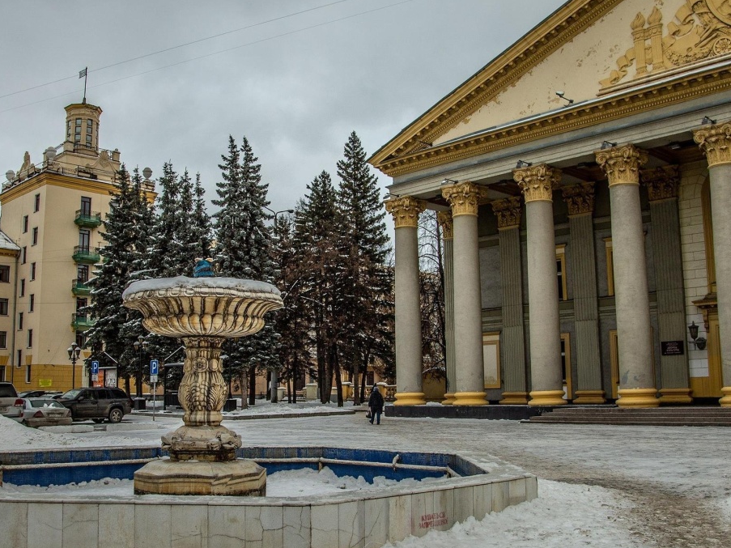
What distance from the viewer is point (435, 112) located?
32061 mm

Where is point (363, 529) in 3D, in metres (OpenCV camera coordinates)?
(-0.02, 2.19, 6.83)

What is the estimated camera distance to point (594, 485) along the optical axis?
1105 centimetres

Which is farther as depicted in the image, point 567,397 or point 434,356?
point 434,356

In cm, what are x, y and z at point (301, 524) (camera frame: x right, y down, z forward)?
(-53, 206, 654)

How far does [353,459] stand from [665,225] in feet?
70.9

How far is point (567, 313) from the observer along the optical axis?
32548 millimetres

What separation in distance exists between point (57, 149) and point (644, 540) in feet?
204

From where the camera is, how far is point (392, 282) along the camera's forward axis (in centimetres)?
5220

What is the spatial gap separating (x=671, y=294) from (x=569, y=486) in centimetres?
2083

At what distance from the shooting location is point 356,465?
1169cm

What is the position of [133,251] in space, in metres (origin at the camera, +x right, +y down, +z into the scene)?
(-14.49, -1.42, 49.00)

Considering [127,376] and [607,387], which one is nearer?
[607,387]

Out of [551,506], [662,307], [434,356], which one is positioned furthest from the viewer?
[434,356]

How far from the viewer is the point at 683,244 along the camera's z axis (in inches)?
1169

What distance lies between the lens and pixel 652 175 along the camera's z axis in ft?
99.1

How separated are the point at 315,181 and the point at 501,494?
4929 centimetres

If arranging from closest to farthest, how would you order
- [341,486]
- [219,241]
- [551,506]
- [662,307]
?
[551,506]
[341,486]
[662,307]
[219,241]

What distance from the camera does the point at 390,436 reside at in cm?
2139

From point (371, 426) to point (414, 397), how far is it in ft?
18.0

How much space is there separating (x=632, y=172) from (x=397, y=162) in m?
9.83

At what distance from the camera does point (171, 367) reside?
4574 centimetres

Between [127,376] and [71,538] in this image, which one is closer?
[71,538]
